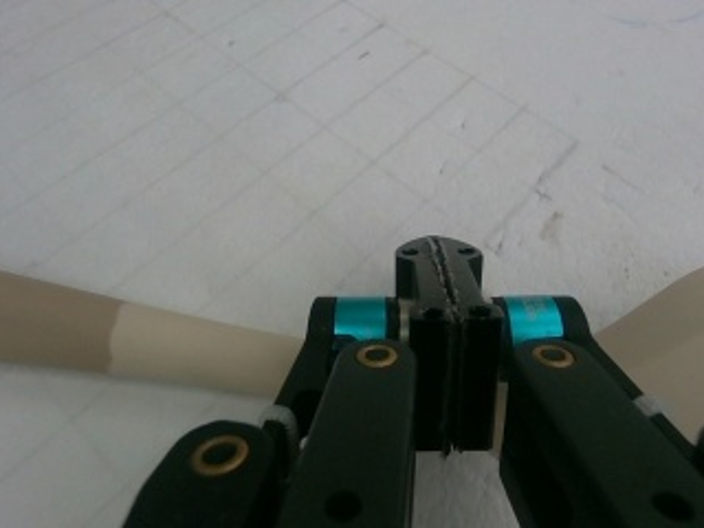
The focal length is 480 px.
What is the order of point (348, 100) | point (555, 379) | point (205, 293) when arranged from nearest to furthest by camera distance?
1. point (555, 379)
2. point (205, 293)
3. point (348, 100)

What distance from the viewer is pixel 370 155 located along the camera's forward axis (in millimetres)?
137

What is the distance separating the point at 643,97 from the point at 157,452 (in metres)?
0.168

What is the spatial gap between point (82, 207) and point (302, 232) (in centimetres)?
5.9

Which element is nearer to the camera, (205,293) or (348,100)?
(205,293)

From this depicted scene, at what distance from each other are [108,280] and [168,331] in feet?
0.092

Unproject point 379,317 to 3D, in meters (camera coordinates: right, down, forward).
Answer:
(0.005, 0.009, 0.079)

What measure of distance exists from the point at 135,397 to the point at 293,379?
53 millimetres

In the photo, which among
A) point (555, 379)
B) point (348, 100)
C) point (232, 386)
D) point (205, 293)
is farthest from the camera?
point (348, 100)

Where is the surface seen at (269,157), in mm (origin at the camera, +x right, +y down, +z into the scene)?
(-23, -30, 138)

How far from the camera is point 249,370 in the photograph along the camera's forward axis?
0.094 m

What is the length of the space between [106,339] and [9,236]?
0.046m

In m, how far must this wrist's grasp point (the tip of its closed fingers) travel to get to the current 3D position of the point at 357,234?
0.024

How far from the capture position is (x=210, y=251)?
123 mm

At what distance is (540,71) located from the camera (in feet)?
0.499

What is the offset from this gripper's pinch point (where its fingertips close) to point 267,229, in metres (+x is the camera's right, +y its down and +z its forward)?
(-0.038, -0.015, 0.014)

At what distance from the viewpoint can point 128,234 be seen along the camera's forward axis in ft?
0.416

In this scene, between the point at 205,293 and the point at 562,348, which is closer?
the point at 562,348

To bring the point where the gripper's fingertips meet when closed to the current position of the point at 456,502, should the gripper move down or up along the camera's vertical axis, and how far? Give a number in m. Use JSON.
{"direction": "down", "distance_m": 0.041}

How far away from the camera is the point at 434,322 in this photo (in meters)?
0.072

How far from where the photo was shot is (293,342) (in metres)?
0.098

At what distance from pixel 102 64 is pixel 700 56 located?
0.199 meters

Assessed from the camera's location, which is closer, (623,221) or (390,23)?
(623,221)

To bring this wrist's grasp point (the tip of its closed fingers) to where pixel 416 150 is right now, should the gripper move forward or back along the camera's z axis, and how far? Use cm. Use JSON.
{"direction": "forward", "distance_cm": 2.6}

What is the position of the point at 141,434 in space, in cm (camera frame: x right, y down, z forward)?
(-4.4, 3.6, 10.3)

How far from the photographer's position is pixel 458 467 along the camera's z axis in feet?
0.304

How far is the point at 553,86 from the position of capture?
149mm
